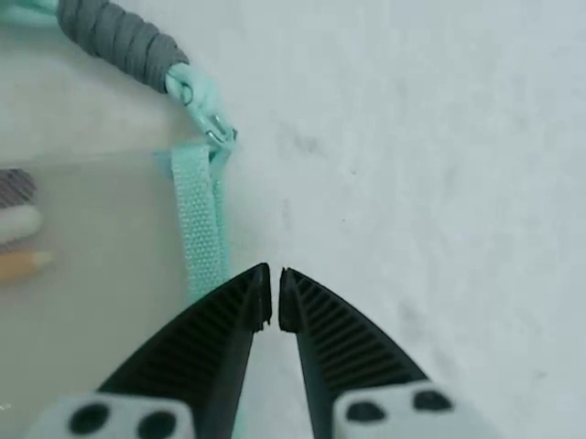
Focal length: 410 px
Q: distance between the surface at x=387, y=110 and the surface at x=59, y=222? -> 13.2 cm
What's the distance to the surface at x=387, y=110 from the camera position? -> 15.2 cm
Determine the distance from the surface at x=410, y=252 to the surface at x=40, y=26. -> 16.1 cm
